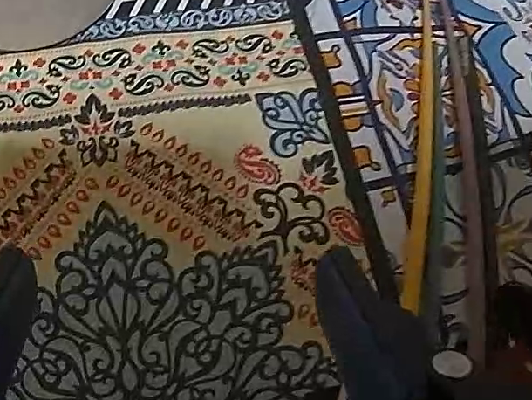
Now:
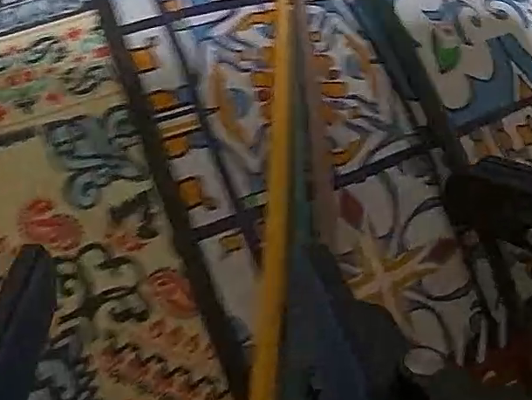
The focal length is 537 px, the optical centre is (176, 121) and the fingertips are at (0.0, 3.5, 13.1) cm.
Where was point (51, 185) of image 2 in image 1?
[259, 137]
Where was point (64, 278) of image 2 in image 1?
[267, 204]
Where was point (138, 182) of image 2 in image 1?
[324, 144]
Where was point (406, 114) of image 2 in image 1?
[513, 124]
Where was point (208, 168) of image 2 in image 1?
[375, 141]
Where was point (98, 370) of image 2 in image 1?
[286, 277]
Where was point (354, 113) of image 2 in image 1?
[476, 118]
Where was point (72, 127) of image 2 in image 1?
[277, 99]
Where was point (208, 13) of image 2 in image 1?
[374, 34]
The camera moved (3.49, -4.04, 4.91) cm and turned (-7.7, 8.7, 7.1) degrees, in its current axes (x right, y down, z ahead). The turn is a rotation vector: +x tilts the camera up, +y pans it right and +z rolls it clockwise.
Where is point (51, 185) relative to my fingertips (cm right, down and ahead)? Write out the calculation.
In image 1: (259, 137)
Lens distortion: small
With the camera's turn undone = (259, 137) rotated by (7.7, -8.7, -7.1) degrees = (174, 60)
Disparity in y = 60 - 185 = -125 px
Pixels from centre = 60 - 121 = -61 px
Depth = (focal length * move down - pixels from centre * move ahead) / disparity = (537 * (-4.04) - (-61) * 4.91) / (-125) = (-2169.48 - (-299.51)) / (-125) = -1869.97 / (-125) = 15.0 cm
Right of the camera = (x - centre x) * depth / focal length = (51 - 176) * 15.0 / 537 = -3.5 cm
Down from the camera = (y - centre y) * depth / focal length = (185 - 121) * 15.0 / 537 = 1.8 cm
From the fingertips = (right, down, depth) - fingertips = (-3.5, 1.8, 15.0) - (0.0, 3.5, 13.1) = (-3.5, -1.7, 1.9) cm
Would the fingertips close on that exact spot? no
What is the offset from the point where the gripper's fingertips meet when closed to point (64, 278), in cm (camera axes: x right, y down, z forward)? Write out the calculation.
In image 1: (267, 204)
Lens distortion: small
With the camera's turn undone = (267, 204) rotated by (7.7, -8.7, -7.1) degrees = (189, 124)
Disparity in y = 124 - 278 = -154 px
Pixels from centre = 124 - 121 = 3 px
Depth = (focal length * move down - pixels from centre * move ahead) / disparity = (537 * (-4.04) - 3 * 4.91) / (-154) = (-2169.48 - 14.73) / (-154) = -2184.21 / (-154) = 14.2 cm
Right of the camera: about -3.1 cm
Down from the camera: about 4.3 cm
From the fingertips = (right, down, depth) - fingertips = (-3.1, 4.3, 14.2) - (0.0, 3.5, 13.1) = (-3.1, 0.8, 1.1) cm
Would the fingertips close on that exact spot? maybe
